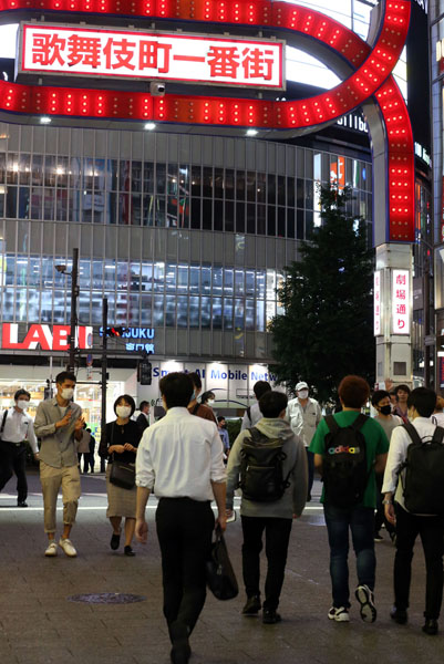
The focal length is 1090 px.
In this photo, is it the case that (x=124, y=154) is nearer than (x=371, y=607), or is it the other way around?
(x=371, y=607)

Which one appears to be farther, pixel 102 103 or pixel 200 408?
pixel 102 103

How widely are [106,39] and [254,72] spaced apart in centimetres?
332

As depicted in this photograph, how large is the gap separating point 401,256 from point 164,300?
41.9 metres

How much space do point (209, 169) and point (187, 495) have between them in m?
61.0

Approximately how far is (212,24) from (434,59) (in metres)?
7.65

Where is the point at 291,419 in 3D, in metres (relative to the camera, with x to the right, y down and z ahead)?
(1.13, 1.43, 17.67)

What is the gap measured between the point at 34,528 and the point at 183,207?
52197 millimetres

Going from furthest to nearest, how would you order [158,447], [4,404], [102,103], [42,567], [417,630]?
[4,404], [102,103], [42,567], [417,630], [158,447]

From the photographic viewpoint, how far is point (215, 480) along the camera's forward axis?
6535 millimetres

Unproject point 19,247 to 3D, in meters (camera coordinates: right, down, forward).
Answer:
(-11.87, -4.96, 63.62)

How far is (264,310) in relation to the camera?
66.7 m

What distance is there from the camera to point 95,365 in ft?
201

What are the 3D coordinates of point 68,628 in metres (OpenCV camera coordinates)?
(-1.06, 2.05, 7.50)

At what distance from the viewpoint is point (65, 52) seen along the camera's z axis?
76.7 feet

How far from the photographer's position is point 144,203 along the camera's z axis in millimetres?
64688

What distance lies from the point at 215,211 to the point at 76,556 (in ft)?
182

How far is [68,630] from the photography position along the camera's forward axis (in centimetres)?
743

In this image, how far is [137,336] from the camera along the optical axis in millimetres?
63656

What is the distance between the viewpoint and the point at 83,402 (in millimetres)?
62438

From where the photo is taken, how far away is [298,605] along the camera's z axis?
8617 millimetres

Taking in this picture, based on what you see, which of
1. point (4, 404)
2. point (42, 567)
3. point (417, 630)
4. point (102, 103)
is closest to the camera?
point (417, 630)

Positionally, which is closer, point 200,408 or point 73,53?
point 200,408
